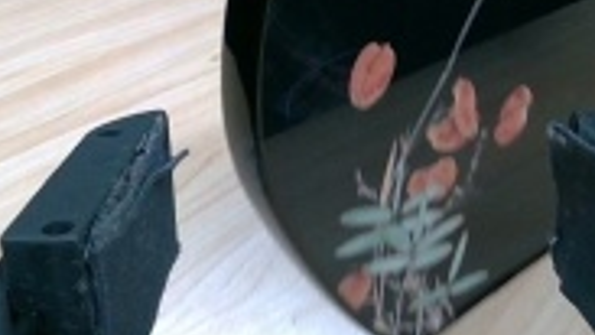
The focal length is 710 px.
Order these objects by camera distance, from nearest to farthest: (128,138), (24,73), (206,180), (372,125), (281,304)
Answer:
(128,138) → (372,125) → (281,304) → (206,180) → (24,73)

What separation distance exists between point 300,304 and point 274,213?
9.6 cm

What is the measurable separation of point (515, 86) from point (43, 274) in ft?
0.571

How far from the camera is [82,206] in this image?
0.081 meters

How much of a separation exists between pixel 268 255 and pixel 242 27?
5.58 inches

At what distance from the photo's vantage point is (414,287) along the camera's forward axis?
227 mm

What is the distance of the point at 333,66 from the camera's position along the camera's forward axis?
16.8cm

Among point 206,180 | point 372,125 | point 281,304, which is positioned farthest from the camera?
point 206,180

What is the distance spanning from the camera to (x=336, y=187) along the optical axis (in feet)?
0.608

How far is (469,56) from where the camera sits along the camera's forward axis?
0.199 metres

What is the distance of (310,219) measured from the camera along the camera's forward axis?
183mm

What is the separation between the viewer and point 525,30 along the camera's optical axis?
209 millimetres

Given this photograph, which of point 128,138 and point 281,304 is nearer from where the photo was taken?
point 128,138

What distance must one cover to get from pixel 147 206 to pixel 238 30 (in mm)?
71

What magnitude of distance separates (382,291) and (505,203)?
0.189 ft

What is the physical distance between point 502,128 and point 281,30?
0.098 meters

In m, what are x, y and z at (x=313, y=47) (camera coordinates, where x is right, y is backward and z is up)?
(0.004, -0.162, 0.027)

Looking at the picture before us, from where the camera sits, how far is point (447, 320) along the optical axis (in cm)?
24.8

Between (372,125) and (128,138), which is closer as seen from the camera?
(128,138)

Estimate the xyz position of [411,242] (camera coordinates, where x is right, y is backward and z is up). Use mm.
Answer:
(35, -216, -23)

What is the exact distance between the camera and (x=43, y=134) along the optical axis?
331mm

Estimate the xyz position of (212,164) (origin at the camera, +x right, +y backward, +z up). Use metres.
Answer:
(-0.038, -0.318, 0.001)

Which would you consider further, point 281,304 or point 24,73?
point 24,73
